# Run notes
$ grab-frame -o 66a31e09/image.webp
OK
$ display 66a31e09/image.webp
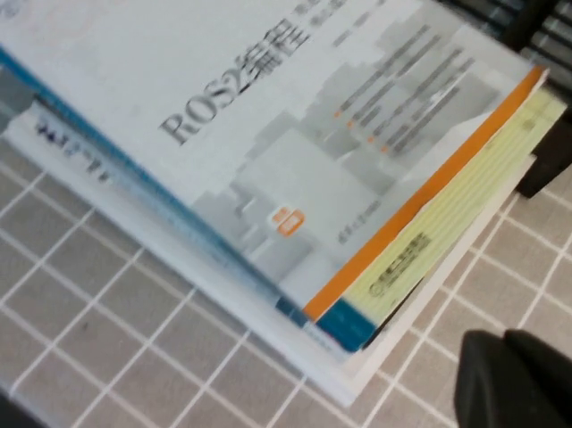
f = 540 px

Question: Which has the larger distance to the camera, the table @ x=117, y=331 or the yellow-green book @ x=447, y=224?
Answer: table

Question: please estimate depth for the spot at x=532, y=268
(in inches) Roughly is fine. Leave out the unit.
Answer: 15

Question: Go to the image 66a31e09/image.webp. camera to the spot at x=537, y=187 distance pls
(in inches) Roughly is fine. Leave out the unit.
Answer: 15

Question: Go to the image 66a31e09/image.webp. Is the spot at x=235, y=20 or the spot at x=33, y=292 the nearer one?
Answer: spot at x=235, y=20

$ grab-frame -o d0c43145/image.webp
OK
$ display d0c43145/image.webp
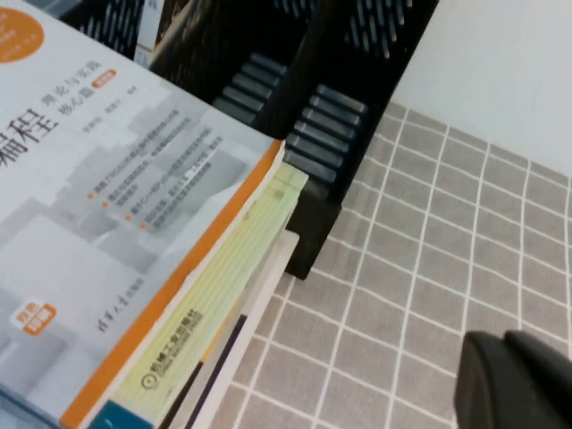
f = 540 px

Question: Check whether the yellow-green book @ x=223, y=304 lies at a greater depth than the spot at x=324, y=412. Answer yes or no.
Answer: No

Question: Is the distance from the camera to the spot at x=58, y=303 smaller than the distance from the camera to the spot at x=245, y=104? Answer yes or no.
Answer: Yes

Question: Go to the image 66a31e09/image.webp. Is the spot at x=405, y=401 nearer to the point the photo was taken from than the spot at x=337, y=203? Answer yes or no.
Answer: No

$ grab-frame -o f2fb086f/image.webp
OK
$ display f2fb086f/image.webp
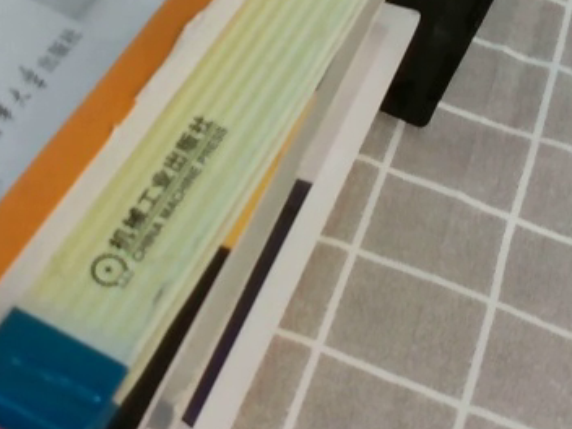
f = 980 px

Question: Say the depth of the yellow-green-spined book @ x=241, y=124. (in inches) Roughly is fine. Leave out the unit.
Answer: 8

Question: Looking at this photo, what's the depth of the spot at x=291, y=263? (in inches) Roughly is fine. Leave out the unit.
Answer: 11

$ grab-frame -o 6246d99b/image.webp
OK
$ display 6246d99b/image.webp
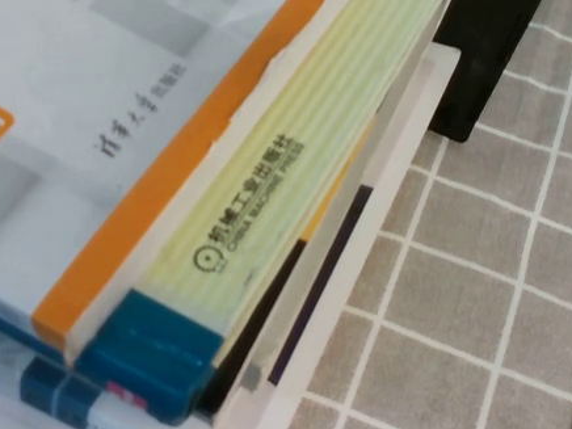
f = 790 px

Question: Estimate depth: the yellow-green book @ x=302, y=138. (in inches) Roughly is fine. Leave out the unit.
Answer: 8

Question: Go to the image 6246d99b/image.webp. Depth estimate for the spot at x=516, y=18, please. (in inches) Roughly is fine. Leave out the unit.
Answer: 12

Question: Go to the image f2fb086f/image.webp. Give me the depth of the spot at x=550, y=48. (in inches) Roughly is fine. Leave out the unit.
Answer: 16

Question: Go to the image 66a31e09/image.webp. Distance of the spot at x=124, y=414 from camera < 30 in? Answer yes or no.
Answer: Yes

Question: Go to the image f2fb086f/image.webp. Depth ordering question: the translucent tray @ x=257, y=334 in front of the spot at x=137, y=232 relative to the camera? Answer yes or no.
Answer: No

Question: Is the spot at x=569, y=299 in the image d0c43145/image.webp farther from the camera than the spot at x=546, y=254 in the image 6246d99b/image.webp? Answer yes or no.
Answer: Yes

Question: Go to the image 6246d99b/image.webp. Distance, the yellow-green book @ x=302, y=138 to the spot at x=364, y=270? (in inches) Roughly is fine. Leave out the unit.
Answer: 5

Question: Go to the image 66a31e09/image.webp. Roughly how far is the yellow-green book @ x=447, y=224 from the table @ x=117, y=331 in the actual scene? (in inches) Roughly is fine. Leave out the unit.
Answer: 9

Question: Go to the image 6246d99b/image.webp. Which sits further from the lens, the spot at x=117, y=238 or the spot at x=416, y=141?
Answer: spot at x=416, y=141

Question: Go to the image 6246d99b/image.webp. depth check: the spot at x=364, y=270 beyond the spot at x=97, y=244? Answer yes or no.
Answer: Yes

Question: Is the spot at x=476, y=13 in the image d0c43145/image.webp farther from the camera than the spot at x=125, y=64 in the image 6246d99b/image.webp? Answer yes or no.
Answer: Yes

